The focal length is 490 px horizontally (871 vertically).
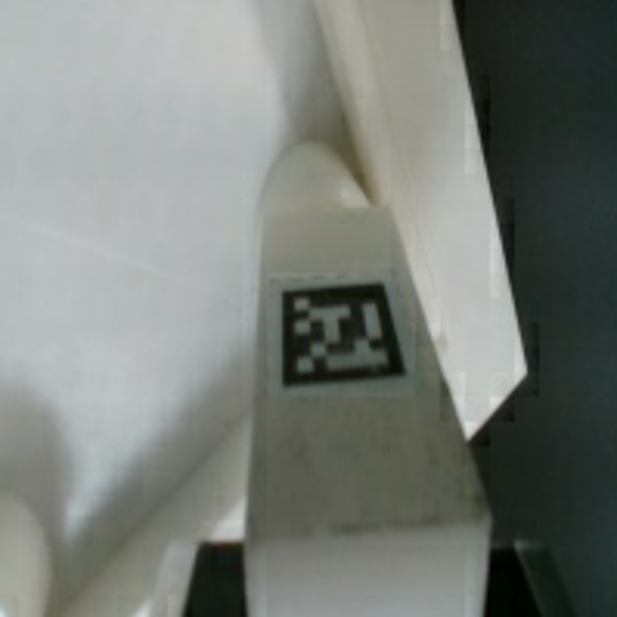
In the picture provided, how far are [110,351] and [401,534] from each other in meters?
0.115

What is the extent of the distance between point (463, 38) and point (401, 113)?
1.67 inches

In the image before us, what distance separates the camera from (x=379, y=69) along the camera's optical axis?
4.81 inches

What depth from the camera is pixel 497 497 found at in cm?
19.1

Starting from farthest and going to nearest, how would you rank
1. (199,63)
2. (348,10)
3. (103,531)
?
(103,531), (199,63), (348,10)

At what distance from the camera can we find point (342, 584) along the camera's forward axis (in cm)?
6.5

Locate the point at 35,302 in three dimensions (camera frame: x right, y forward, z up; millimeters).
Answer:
(-80, 146, 1)

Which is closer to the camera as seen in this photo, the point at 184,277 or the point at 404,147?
the point at 404,147

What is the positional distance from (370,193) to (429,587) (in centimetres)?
8.1

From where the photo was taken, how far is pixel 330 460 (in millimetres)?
70

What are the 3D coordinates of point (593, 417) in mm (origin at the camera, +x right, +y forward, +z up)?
(113, 192, -24)

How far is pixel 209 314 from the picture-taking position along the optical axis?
155 mm

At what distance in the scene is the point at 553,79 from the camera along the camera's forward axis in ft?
0.527

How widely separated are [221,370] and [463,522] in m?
0.107

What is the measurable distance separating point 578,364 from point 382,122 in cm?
11.1

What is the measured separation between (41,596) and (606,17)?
0.687 feet

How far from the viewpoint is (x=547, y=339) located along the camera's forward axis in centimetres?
18.1

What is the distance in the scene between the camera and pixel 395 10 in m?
0.119

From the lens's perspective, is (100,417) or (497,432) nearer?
(100,417)

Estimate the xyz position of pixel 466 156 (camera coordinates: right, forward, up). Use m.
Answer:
(0.042, 0.129, 0.023)

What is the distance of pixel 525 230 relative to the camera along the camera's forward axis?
17.0 centimetres

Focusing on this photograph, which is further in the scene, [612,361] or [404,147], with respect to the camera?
[612,361]

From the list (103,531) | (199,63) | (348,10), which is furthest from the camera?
(103,531)
